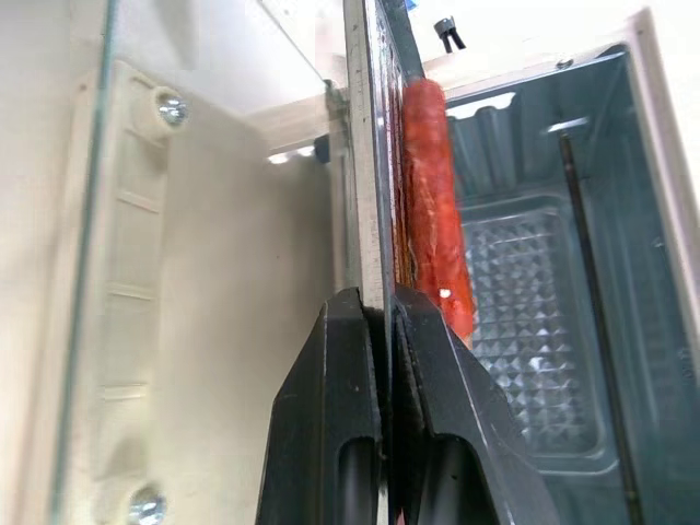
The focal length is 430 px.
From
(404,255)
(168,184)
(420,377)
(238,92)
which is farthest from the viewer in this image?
(238,92)

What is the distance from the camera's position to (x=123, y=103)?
16.8 cm

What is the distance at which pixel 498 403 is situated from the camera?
61 mm

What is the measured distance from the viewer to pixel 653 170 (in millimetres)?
192

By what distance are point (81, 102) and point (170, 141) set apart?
39 mm

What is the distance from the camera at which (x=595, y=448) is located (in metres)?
0.288

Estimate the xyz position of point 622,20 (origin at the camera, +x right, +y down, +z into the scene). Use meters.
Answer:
(0.131, -0.115, 0.201)

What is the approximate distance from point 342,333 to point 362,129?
37 mm

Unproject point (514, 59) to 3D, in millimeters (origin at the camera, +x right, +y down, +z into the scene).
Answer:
(89, -106, 224)

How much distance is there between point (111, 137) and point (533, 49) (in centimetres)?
20.4

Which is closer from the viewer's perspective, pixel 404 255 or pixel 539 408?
pixel 404 255

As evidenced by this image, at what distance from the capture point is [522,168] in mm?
320

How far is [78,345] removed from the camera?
131mm

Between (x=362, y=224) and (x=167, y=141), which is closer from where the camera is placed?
(x=362, y=224)

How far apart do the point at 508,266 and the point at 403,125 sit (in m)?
0.216

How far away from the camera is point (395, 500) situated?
0.224 ft

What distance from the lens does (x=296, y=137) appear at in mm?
286

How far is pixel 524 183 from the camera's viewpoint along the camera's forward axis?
0.332 meters

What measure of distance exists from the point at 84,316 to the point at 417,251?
4.22 inches

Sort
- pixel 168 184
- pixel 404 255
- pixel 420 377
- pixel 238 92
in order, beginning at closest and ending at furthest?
1. pixel 420 377
2. pixel 404 255
3. pixel 168 184
4. pixel 238 92

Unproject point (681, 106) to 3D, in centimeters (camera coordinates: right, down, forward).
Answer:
(14.6, -6.7, 18.4)

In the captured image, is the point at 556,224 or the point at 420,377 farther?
the point at 556,224
